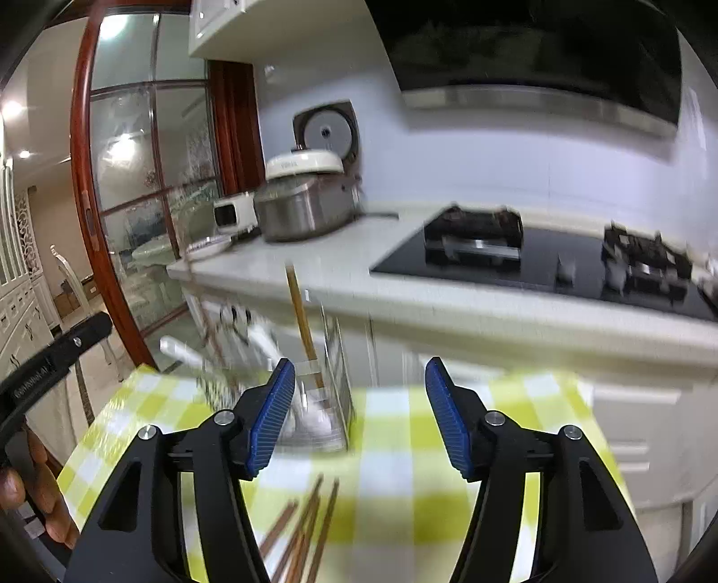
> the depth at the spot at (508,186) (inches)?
approximately 28.8 inches
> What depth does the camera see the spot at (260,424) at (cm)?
approximately 7.6 centimeters
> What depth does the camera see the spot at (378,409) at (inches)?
approximately 13.4 inches
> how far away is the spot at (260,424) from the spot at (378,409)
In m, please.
approximately 0.289 meters
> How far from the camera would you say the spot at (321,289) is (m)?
approximately 0.465 meters
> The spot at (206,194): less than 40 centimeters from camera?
no
